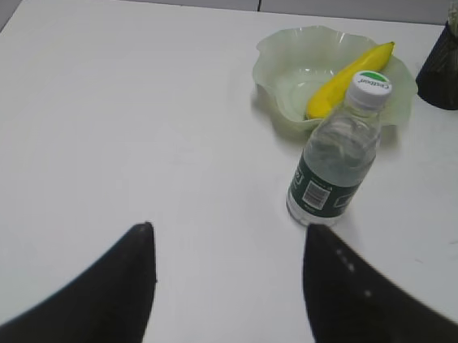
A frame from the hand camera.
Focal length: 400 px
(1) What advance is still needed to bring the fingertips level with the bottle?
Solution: Close to 21.3 centimetres.
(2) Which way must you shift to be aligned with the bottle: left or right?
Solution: right
